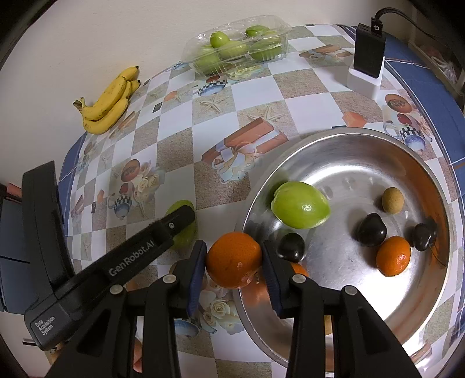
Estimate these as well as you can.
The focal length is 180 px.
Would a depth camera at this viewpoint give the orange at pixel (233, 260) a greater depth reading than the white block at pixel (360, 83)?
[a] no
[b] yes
a

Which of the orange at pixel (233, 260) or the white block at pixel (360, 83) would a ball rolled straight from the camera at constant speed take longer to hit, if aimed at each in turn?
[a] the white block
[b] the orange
a

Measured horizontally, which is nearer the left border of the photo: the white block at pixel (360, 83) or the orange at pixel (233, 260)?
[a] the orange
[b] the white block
a

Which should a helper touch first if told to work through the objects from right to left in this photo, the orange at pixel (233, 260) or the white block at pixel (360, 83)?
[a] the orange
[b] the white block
b

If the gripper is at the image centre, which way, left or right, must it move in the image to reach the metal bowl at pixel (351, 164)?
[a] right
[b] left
a

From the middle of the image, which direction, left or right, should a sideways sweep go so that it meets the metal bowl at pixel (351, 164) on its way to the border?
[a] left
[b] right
b

